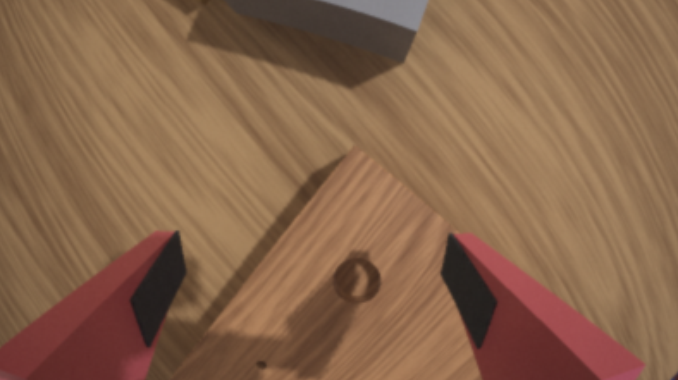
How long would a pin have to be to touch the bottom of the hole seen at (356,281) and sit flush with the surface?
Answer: 1.0 cm
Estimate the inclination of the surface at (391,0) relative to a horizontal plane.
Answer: 0°
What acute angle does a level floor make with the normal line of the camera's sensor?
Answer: 84°
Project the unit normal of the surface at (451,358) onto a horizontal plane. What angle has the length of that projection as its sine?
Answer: 0°
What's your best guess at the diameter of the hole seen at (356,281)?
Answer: 2.1 cm
